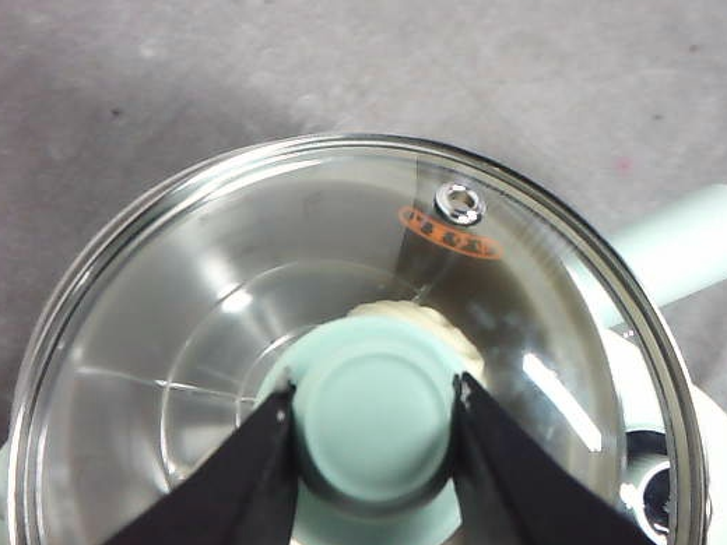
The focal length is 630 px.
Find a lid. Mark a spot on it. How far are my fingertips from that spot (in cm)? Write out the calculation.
Where the fingertips would meet: at (380, 399), depth ≈ 12.3 cm
Lid: at (334, 239), depth ≈ 17.1 cm
Ahead = object depth - fingertip depth = 17.1 - 12.3 = 4.8 cm
Right of the fingertips ≈ -1.2 cm
Down from the fingertips ≈ -3.2 cm
Straight-line distance = √(ahead² + right² + down²) = √(4.8² + (-1.2)² + (-3.2)²) = 5.9 cm
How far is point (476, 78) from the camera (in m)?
0.356
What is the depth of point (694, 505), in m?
0.146
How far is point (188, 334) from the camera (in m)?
0.168
